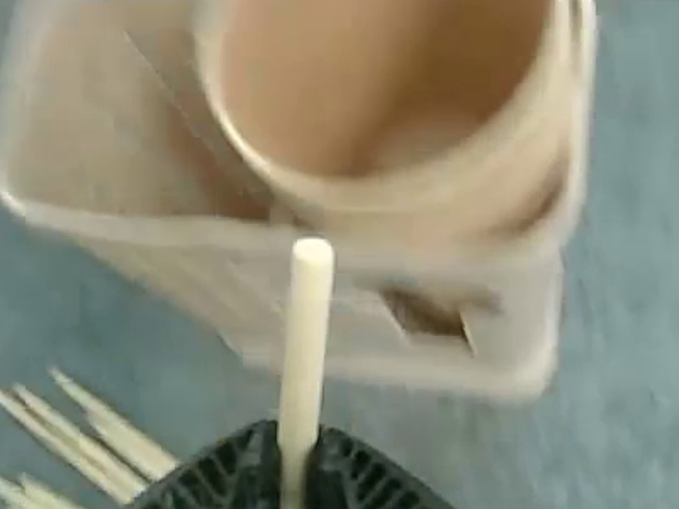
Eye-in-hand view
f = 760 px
[request] I'd like the distance from the camera to the surface at [7, 51]. Answer in centimeters. Return JSON.
[reply] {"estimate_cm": 43.3}
[request] Estimate the distance between the camera and the surface at [145, 304]. Answer in centimeters. Return JSON.
[reply] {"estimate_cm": 36.1}
[request] Can you tell me whether the surface at [75, 146] or the surface at [645, 89] is closer to the camera? Return JSON.
[reply] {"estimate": "surface at [75, 146]"}
[request] Quick one: depth of the surface at [145, 94] (centimeters)? Return JSON.
[reply] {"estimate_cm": 26.0}
